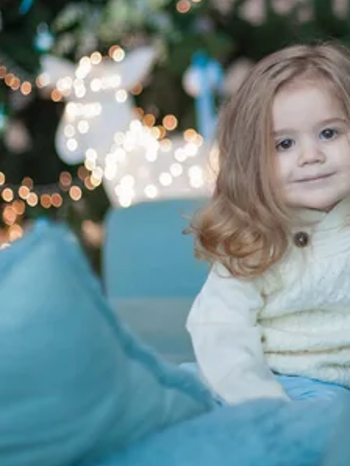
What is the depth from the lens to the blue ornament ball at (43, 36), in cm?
372.5
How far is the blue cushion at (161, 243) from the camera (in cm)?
285.5
